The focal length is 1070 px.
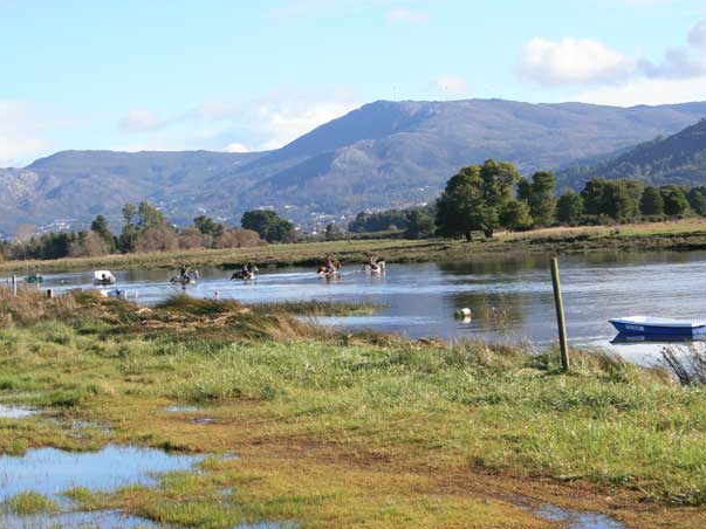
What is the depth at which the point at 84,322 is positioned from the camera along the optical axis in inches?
1405

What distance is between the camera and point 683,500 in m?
10.6

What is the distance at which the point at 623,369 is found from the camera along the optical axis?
20167 millimetres

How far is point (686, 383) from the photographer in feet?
66.4

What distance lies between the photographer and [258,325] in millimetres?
30893

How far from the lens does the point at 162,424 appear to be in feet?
55.7

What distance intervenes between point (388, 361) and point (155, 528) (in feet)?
39.9

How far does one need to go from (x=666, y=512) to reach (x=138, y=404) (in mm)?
11327

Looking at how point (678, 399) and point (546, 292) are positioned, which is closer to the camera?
point (678, 399)

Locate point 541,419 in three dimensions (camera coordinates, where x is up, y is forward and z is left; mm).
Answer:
(-2160, 14939, -2624)

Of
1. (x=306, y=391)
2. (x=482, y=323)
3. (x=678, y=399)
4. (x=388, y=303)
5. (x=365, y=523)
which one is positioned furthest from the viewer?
(x=388, y=303)

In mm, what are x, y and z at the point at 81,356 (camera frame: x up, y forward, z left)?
(-2293, 26535, 6773)

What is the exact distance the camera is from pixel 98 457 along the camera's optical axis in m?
14.5

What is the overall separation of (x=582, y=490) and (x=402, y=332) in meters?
26.9

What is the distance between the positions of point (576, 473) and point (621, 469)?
1.58 feet

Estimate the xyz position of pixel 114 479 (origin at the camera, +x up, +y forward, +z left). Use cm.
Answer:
(-261, 1294, 290)

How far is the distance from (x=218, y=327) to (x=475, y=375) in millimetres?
13983

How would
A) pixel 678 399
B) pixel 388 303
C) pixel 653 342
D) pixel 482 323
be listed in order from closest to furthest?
pixel 678 399 < pixel 653 342 < pixel 482 323 < pixel 388 303

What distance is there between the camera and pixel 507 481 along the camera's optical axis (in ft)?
39.3

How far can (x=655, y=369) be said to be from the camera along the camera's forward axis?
22111 mm

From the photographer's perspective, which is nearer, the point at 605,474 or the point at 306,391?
the point at 605,474

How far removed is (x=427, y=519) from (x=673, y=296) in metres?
40.7
